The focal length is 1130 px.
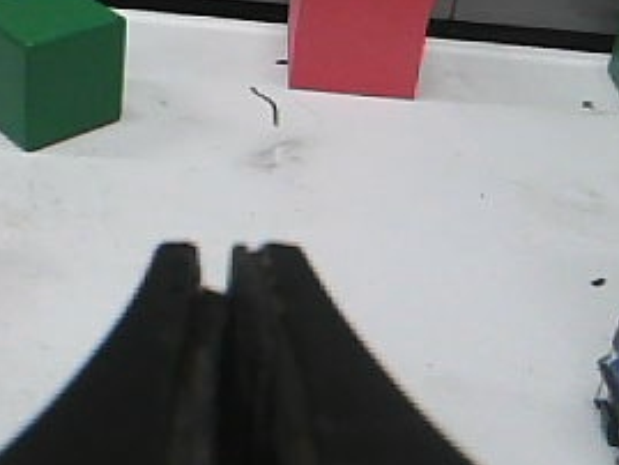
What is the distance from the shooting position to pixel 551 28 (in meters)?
0.586

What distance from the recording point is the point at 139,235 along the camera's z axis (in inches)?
16.28

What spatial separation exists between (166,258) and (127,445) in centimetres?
4.4

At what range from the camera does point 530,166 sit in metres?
0.489

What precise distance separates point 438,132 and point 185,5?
0.160 meters

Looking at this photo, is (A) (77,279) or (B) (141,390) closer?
(B) (141,390)

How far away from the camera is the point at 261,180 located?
0.454 meters

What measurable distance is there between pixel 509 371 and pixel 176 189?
0.143m

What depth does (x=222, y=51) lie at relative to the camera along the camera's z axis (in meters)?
0.539

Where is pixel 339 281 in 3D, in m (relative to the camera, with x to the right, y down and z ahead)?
(0.010, 0.017, 0.409)

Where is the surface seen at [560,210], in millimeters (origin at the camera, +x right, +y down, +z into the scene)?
(100, -9, 464)

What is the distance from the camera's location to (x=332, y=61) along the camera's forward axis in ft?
1.673

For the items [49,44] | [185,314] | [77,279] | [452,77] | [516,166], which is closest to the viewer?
[185,314]

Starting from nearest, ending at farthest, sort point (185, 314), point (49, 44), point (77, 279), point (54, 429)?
point (54, 429)
point (185, 314)
point (77, 279)
point (49, 44)

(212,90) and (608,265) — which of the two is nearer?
(608,265)

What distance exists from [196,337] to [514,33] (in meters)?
0.507

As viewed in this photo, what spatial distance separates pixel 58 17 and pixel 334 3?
0.407ft

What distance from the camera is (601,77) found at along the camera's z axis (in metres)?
0.566

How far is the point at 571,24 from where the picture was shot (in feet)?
1.915

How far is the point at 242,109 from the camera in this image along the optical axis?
19.59 inches

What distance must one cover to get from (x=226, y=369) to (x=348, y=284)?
29.4 centimetres

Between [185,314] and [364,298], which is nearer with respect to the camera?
[185,314]

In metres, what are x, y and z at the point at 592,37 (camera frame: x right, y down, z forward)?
(0.147, -0.101, 0.590)
